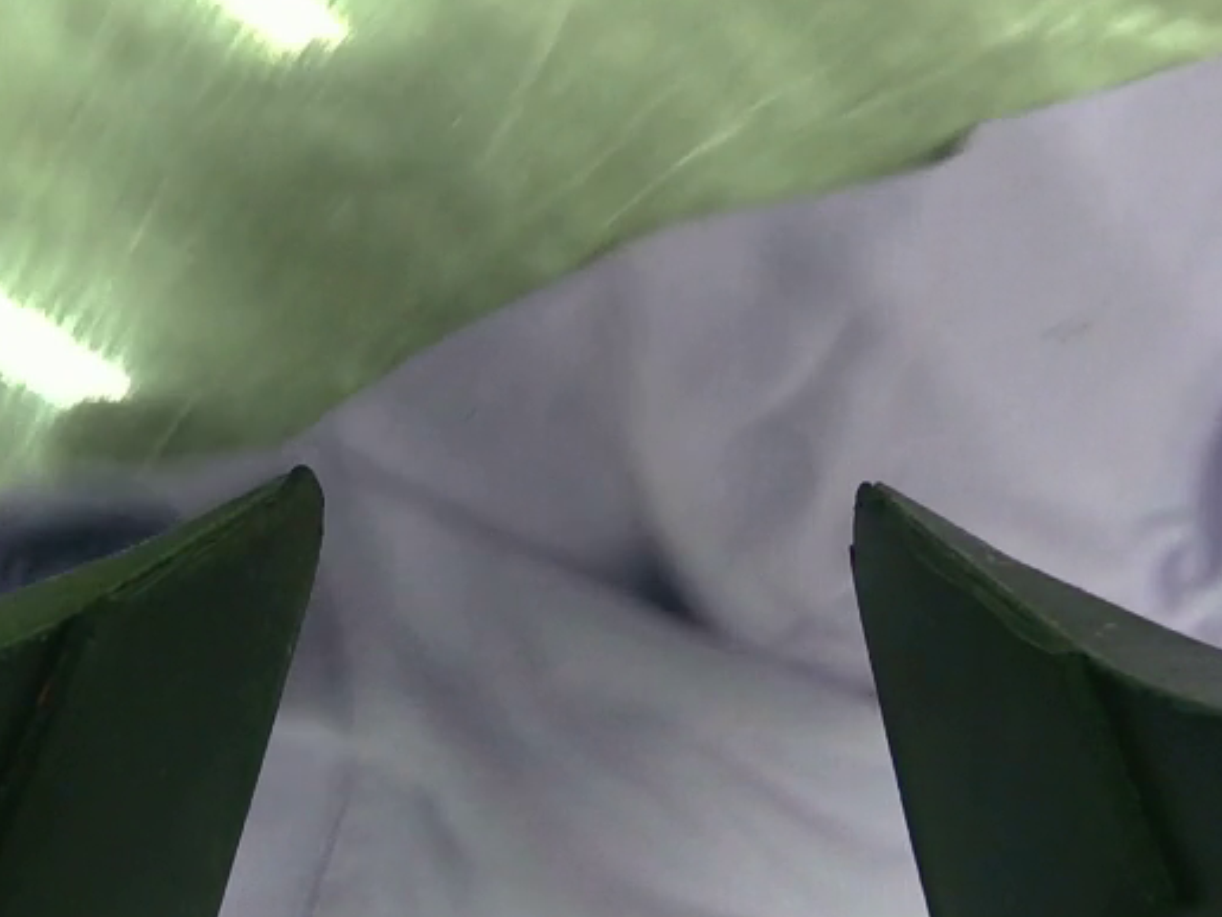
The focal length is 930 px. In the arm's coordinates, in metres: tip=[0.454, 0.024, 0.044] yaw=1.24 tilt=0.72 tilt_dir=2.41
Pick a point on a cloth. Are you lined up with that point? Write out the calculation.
Cloth: at (583, 716)
Spot straight below the gripper: (543, 453)
Gap right in the image ≈ 0.009 m
Gap up in the image ≈ -0.059 m
Image right, in the arm's axes = (cos(yaw), sin(yaw)) = (cos(1.24), sin(1.24)) = (0.325, 0.946)
Image up, in the arm's axes = (-sin(yaw), cos(yaw)) = (-0.946, 0.325)
Move = gap right × image right + gap up × image up = 0.009 × (0.325, 0.946) + (-0.059) × (-0.946, 0.325) = (0.059, -0.011) m
New position = tip + move = (0.454, 0.024) + (0.059, -0.011) = (0.513, 0.013) m
Length of the move = √(0.059² + (-0.011)²) = 0.060 m
Lined up (within 0.02 m)? 0.060 ≥ 0.02, so no
